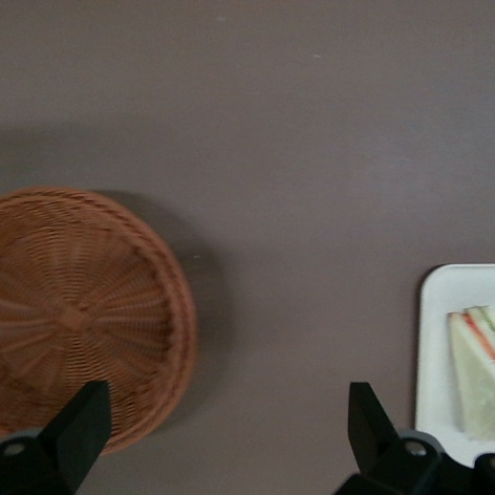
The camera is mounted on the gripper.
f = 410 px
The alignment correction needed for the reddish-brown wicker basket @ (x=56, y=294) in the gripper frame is 21.9 cm to the left and 3.8 cm down.
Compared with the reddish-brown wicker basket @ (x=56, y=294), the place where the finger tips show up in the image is lower.
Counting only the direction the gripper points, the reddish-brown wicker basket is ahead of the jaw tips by 29.1 cm.
